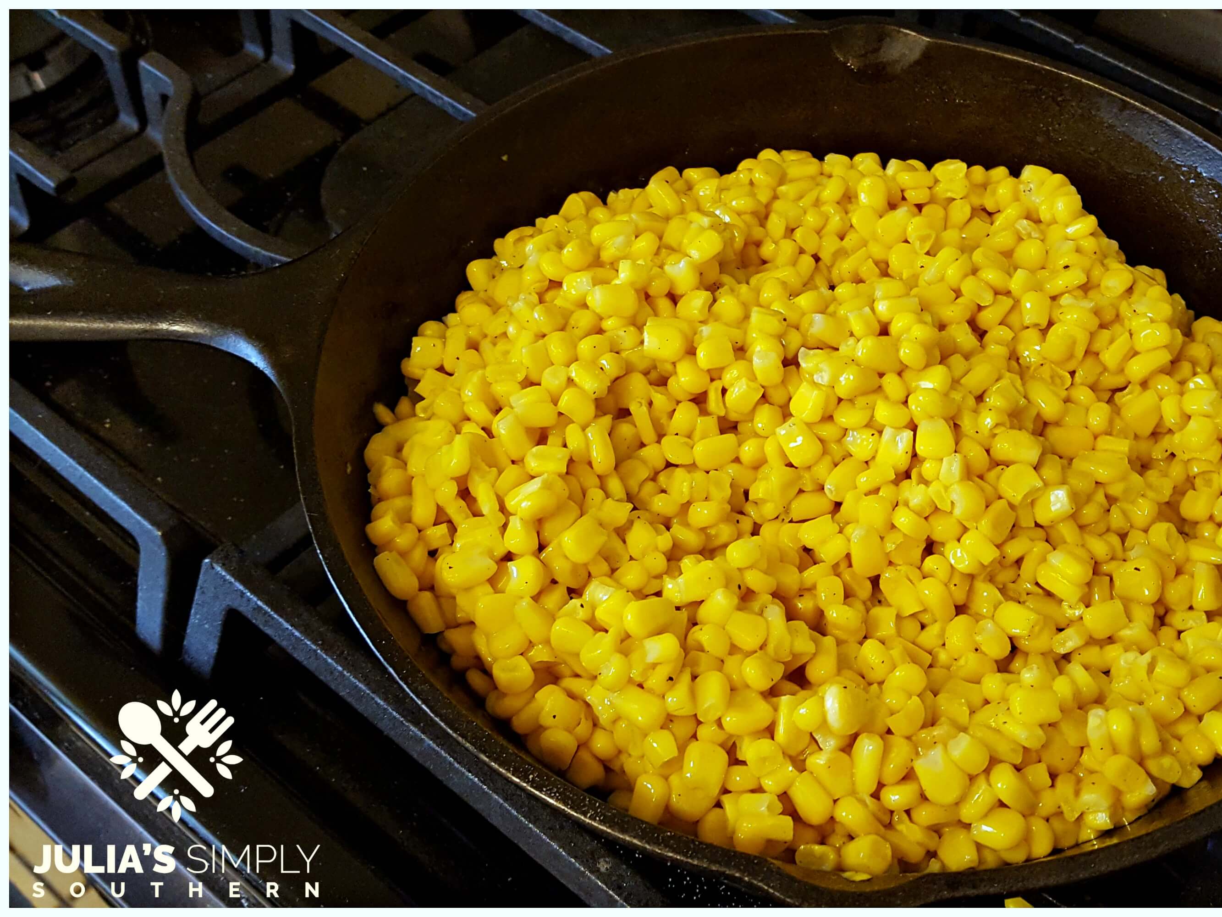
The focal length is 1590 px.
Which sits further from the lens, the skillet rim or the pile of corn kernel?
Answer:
the pile of corn kernel
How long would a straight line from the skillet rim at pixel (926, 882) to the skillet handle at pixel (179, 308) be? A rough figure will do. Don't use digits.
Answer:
twenty-two centimetres
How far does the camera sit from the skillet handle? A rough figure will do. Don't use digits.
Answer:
thirty-eight centimetres
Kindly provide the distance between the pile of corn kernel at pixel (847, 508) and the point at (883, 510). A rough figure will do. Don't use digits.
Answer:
one centimetre
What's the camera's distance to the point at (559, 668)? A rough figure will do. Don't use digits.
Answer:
thirty-eight centimetres
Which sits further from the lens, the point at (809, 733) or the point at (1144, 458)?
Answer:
the point at (1144, 458)
